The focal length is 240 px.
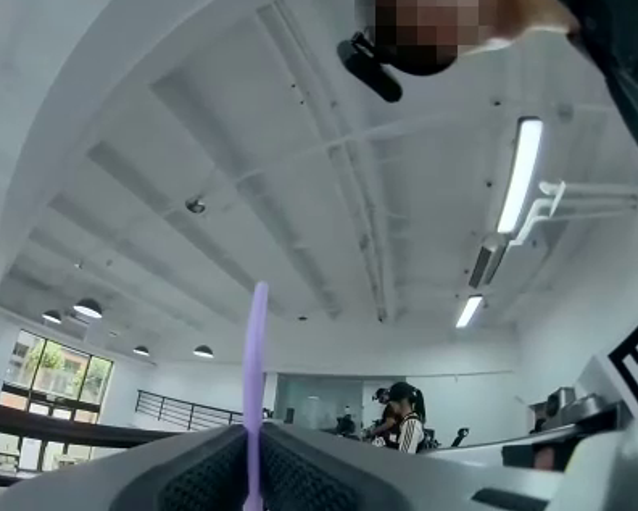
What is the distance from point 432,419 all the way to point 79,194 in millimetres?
7618

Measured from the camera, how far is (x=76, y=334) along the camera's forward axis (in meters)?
4.322

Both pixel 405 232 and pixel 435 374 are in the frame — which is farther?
pixel 435 374

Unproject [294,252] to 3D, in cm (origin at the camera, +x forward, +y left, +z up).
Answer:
(392.6, 39.1, 5.8)

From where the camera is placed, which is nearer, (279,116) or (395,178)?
(279,116)

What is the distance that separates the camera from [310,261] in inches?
166.72

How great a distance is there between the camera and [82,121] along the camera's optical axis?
1.864 meters

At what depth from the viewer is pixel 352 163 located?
96.29 inches

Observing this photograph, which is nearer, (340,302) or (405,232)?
(405,232)

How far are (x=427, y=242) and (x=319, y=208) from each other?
1.579 meters

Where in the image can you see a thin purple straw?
(258, 348)

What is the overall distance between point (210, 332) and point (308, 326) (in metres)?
3.010

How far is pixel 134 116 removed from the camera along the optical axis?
2049 mm

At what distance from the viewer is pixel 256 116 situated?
2.247 m

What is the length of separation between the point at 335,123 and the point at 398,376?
4.958 meters

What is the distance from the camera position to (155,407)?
5109mm

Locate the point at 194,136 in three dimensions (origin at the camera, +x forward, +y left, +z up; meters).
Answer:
(2.135, 1.136, 1.226)

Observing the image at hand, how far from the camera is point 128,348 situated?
212.40 inches
